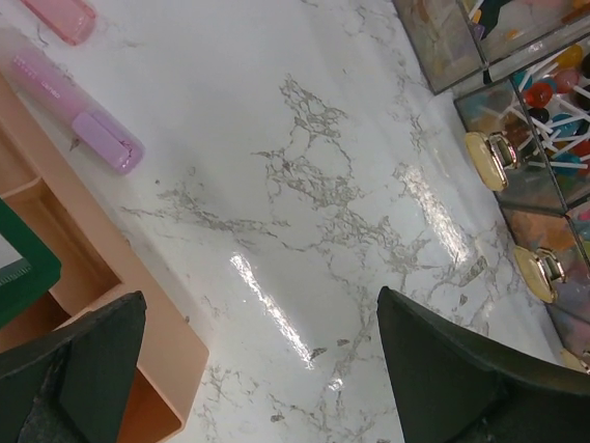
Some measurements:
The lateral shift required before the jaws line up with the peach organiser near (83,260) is 12cm left.
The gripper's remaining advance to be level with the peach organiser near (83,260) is 9cm.
